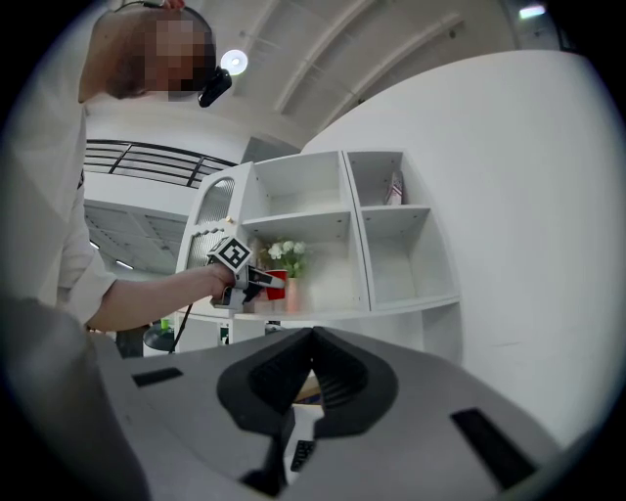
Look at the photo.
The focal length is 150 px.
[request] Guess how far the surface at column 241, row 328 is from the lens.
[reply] 413 mm
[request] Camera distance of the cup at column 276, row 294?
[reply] 373 mm
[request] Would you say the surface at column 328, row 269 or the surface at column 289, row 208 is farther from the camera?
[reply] the surface at column 289, row 208
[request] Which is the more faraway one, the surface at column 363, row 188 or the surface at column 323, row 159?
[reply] the surface at column 363, row 188
